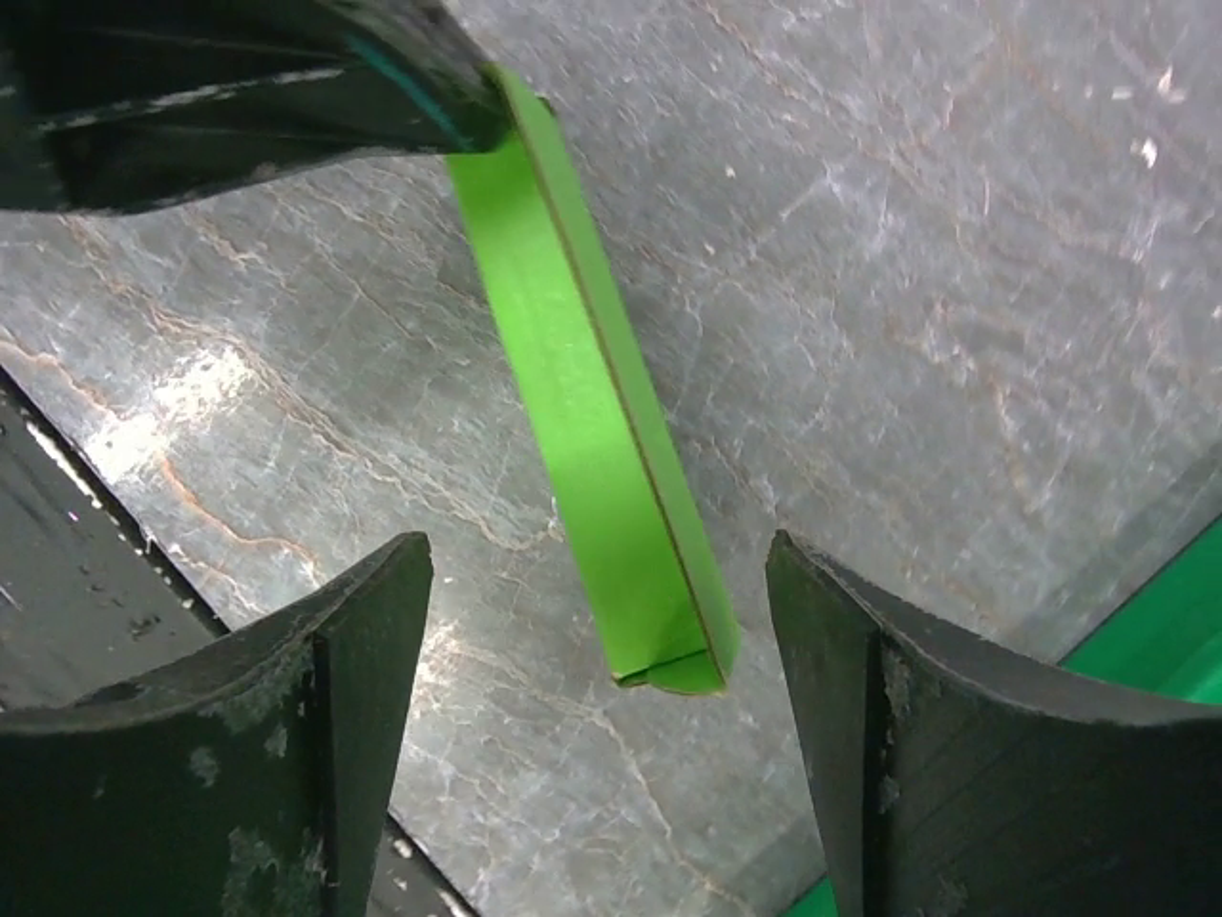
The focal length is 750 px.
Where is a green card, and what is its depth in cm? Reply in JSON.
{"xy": [663, 616], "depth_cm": 16.3}
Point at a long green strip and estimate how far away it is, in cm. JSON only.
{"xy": [1159, 644], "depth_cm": 24.1}
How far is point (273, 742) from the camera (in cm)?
8.0
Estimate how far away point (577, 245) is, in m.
0.160
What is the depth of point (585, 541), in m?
0.167
